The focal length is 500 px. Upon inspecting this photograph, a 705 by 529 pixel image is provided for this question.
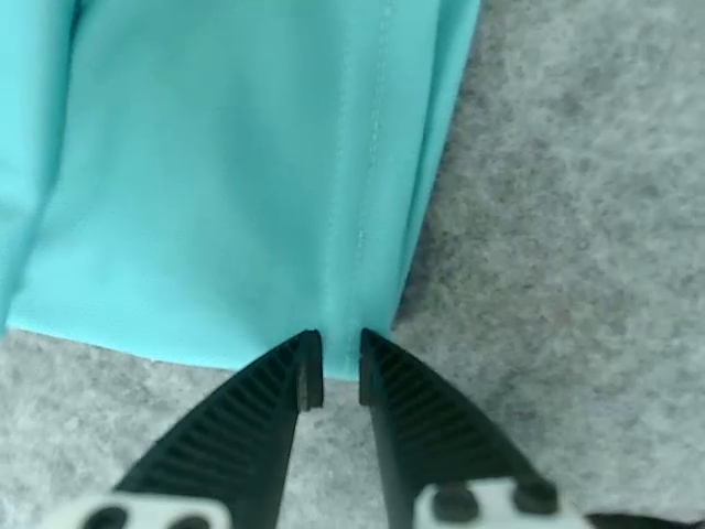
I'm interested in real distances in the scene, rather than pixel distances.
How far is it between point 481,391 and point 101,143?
0.378 ft

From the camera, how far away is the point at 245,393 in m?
0.101

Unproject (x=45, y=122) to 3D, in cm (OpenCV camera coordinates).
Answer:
(-6.7, -3.2, 11.0)

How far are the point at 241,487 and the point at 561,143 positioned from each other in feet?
0.317

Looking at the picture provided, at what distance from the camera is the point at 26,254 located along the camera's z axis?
121 millimetres

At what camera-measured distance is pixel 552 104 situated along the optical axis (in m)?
0.110

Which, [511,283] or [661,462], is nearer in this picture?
[511,283]

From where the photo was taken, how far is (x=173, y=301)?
0.125 metres

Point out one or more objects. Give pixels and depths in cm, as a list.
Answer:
- teal shirt (221, 165): 11.4 cm

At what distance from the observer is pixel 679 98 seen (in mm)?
109

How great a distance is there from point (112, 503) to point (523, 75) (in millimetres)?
110

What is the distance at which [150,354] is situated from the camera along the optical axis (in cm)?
13.2

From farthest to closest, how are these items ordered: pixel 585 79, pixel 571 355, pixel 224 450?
pixel 571 355
pixel 585 79
pixel 224 450

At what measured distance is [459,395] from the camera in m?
0.100

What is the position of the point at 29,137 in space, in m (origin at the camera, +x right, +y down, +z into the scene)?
(-0.071, -0.028, 0.110)

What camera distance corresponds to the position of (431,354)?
0.440 ft

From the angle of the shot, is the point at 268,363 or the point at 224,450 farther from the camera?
the point at 268,363

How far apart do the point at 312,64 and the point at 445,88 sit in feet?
0.096
